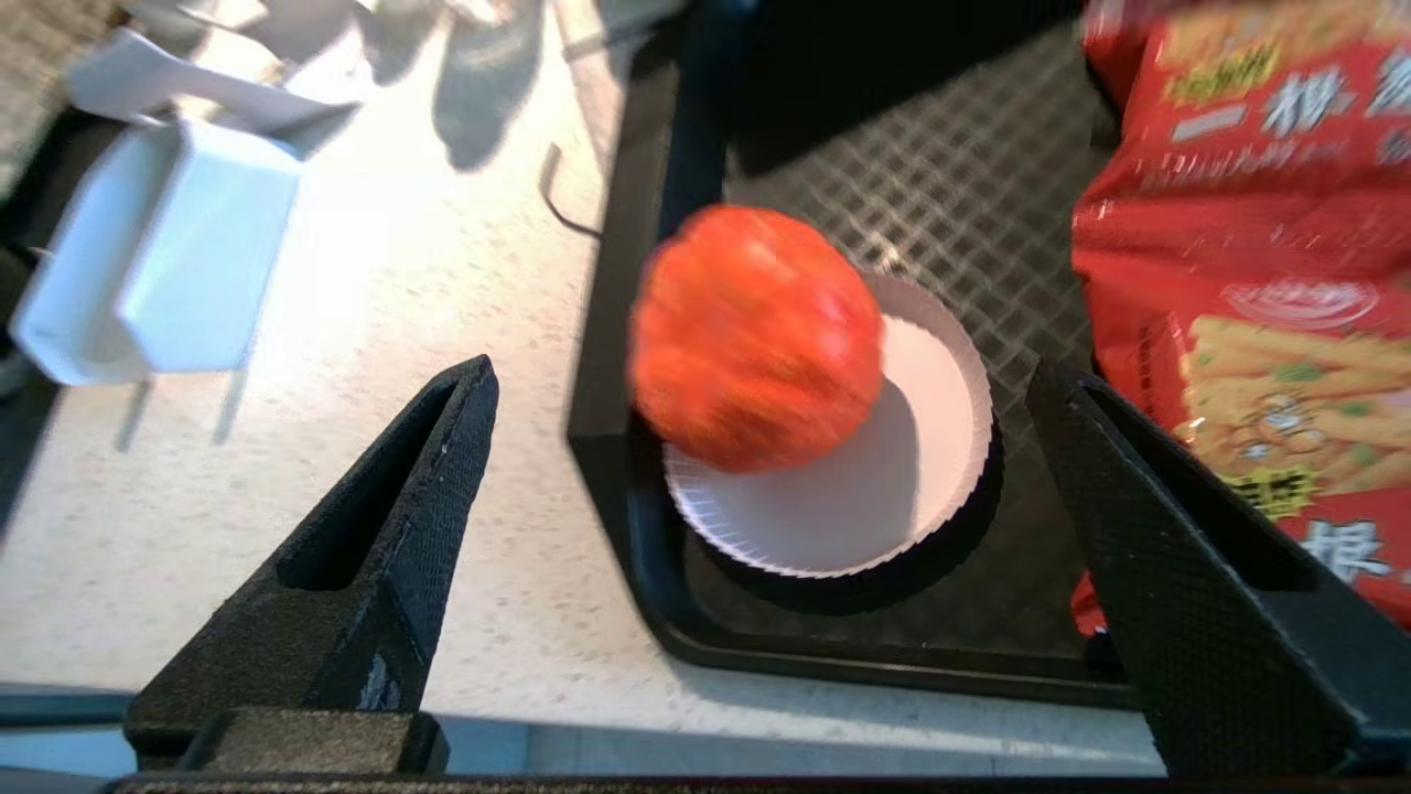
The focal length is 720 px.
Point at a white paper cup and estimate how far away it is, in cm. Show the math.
Pixel: (820, 519)
Opposite edges: (727, 555), (971, 342)
Size in the image = √((971 − 727)² + (555 − 342)²) = 324 px
Actual size ≈ 10.9 cm
Depth = focal length × actual size / size in the image = 720 × 10.9 / 324 = 24.2 cm
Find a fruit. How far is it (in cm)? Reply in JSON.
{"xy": [756, 318], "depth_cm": 19.9}
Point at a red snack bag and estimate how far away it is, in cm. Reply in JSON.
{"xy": [1241, 229], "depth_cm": 19.8}
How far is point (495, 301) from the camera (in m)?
0.358
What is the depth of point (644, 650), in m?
0.267
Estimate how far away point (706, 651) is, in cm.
24.0
